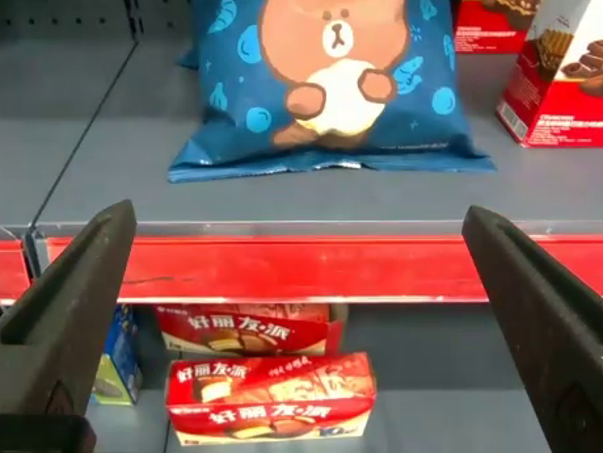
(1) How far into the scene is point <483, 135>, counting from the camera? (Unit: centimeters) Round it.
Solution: ~32 cm
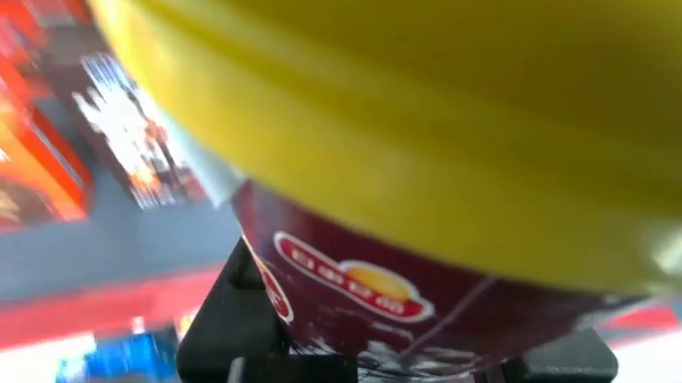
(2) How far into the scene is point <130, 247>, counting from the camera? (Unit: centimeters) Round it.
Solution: ~30 cm
